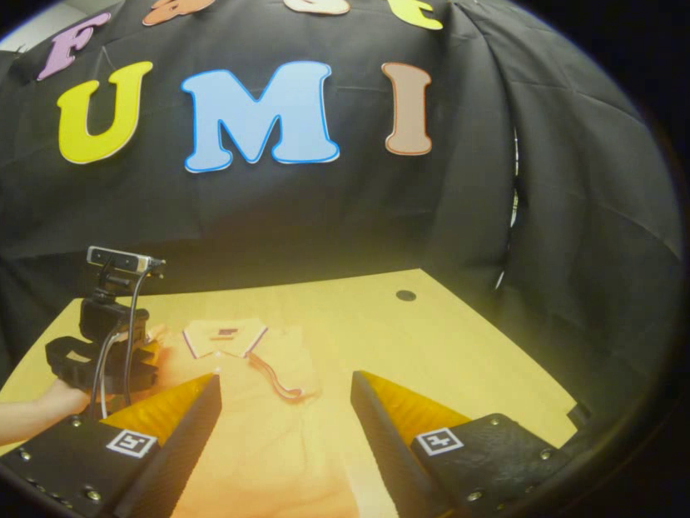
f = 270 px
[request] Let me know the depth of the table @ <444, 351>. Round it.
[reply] That's 18 inches.
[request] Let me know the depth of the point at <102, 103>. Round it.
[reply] That's 12 inches.
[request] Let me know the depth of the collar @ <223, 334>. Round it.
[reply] That's 17 inches.
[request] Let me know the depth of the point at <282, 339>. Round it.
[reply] That's 18 inches.
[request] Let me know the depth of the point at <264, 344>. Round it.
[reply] That's 17 inches.
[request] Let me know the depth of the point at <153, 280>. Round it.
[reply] That's 21 inches.
